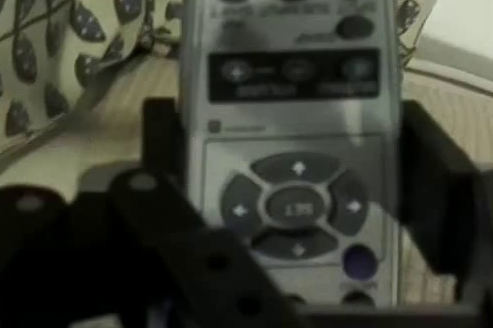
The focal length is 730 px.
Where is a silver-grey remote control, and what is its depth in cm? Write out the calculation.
Pixel: (291, 61)
Opposite edges: (184, 31), (395, 31)
Apparent size = 395 - 184 = 211 px
Physical size ≈ 4.3 cm
Depth = focal length × physical size / apparent size = 730 × 4.3 / 211 = 14.9 cm
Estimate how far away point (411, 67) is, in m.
0.401
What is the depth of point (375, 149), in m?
0.150
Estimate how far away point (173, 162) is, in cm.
13.5
